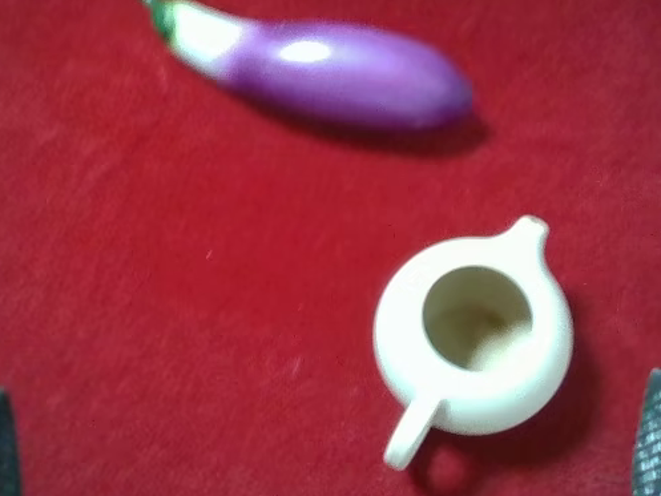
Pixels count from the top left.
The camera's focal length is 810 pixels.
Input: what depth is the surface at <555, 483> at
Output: 38.9 cm
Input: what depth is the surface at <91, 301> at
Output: 42.9 cm
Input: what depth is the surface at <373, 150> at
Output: 44.9 cm
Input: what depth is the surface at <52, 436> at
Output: 40.8 cm
